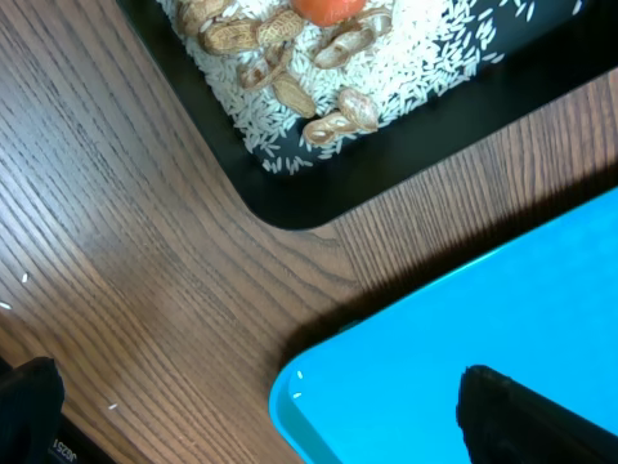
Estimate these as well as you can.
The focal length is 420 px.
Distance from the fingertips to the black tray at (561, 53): 181 millimetres.
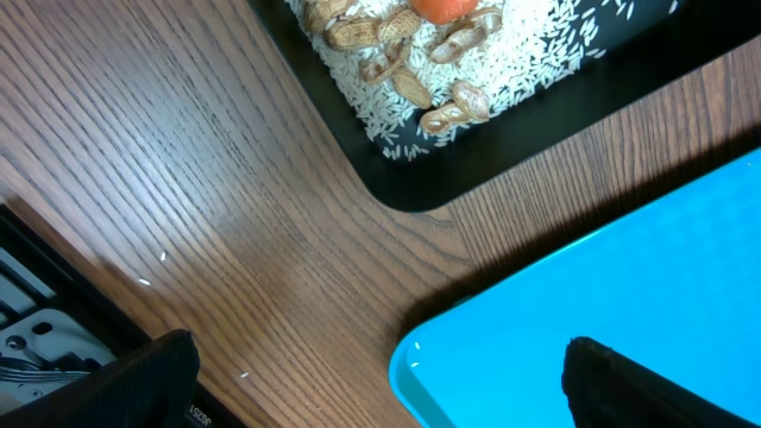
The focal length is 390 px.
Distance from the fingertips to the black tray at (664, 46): 183 millimetres.
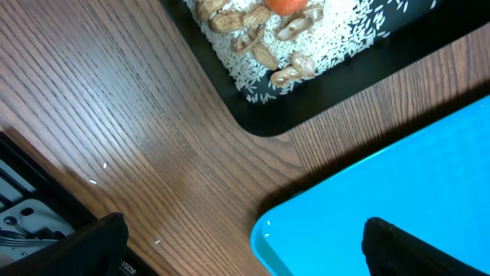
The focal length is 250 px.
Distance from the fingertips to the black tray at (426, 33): 180 millimetres.
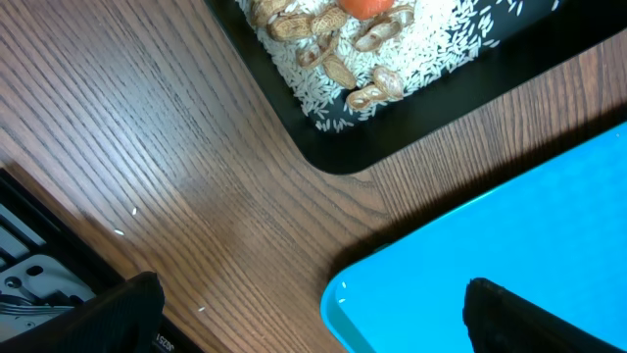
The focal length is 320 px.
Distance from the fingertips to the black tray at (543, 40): 180 millimetres.
